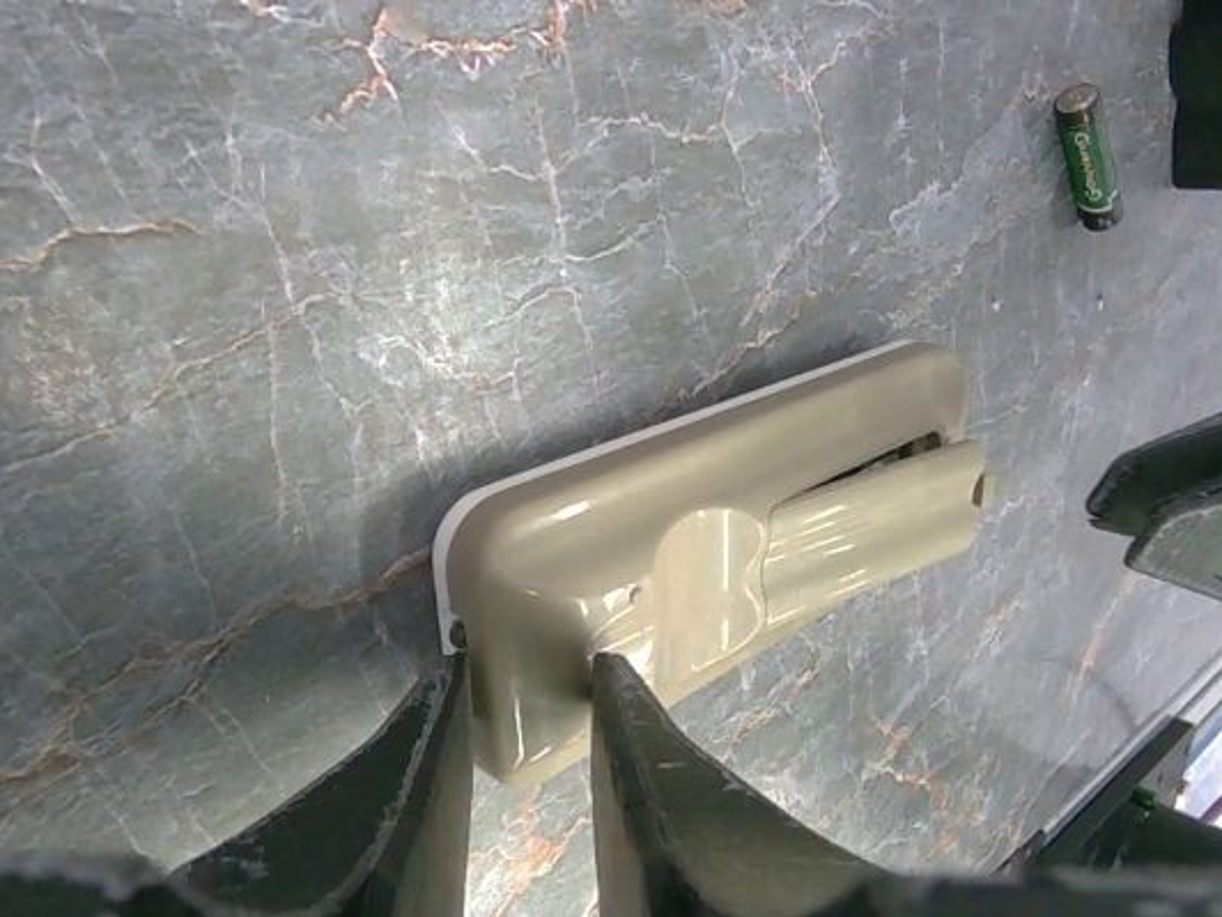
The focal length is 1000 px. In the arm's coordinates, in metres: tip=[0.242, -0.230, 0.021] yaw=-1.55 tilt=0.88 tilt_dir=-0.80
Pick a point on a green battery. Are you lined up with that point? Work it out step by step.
Green battery: pixel (1076, 104)
Where the gripper would land if it went straight down: (528, 678)
Error right in the picture ≈ 0.187 m
Error up in the picture ≈ 0.091 m
Picture right, in the arm's axes = (cos(yaw), sin(yaw)) = (cos(-1.55), sin(-1.55)) = (0.021, -1.000)
Picture up, in the arm's axes = (-sin(yaw), cos(yaw)) = (1.000, 0.021)
Move = error right × picture right + error up × picture up = 0.187 × (0.021, -1.000) + 0.091 × (1.000, 0.021) = (0.095, -0.185) m
New position = tip + move = (0.242, -0.230) + (0.095, -0.185) = (0.337, -0.415) m
Distance to move = √(0.095² + (-0.185)²) = 0.208 m
Lined up (within 0.02 m)? 0.208 ≥ 0.02, so no
